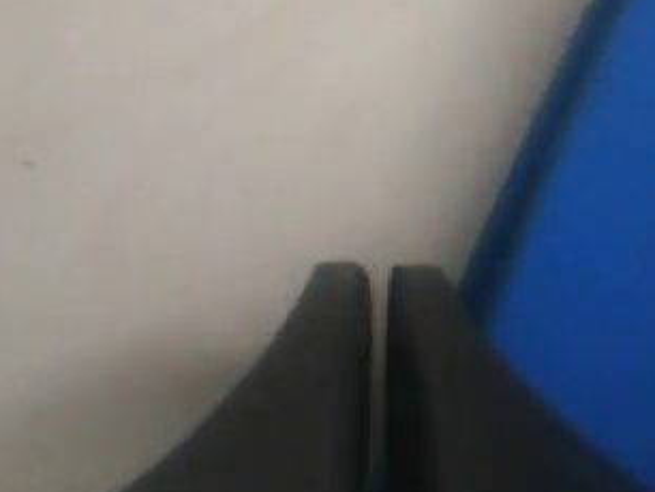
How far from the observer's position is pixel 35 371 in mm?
118

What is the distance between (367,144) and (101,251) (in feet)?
0.118

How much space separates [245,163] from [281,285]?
0.016 m

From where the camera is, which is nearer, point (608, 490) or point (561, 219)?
point (608, 490)

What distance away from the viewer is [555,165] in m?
0.143

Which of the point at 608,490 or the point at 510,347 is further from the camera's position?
the point at 510,347

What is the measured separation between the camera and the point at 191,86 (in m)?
0.124

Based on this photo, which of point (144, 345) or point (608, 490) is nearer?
point (608, 490)

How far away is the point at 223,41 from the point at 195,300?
1.21 inches

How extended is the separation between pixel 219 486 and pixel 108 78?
0.195 feet

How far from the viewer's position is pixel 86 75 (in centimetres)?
11.8

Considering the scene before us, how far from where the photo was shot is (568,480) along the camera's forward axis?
77 millimetres

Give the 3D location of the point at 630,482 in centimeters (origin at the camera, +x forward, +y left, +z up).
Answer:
(7.8, -2.2, -1.7)

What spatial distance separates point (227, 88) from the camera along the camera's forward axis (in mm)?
126

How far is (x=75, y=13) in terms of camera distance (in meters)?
0.118

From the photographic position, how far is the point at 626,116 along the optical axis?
0.482 ft

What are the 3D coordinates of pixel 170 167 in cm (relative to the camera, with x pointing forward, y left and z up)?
(12.3, 1.8, 0.9)

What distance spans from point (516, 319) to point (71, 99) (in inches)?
2.52

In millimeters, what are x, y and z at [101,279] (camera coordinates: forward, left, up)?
(121, 25, -3)

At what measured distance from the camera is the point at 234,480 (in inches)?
3.00

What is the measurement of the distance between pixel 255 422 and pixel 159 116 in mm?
49
